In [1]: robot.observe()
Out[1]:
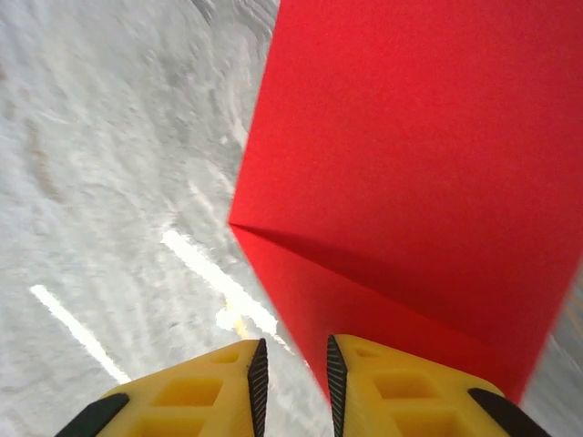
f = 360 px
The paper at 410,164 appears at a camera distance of 4 inches.
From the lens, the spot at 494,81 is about 4 inches away.
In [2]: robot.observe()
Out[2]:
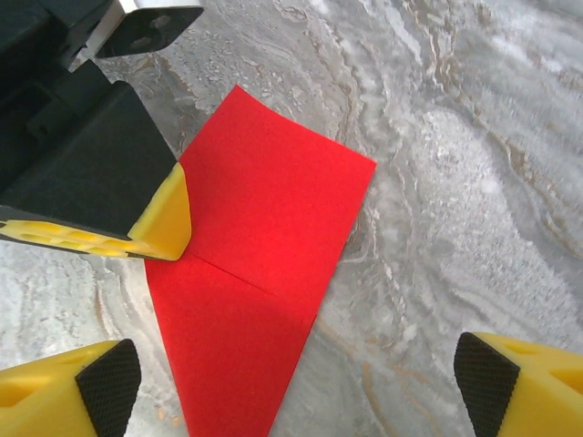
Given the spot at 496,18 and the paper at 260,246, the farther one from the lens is the spot at 496,18.
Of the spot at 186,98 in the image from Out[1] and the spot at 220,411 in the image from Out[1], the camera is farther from the spot at 186,98 in the image from Out[1].
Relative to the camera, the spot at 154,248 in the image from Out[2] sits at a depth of 5 inches.
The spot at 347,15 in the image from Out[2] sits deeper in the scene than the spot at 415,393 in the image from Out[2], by 5 inches.
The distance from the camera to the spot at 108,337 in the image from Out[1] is 5 inches.
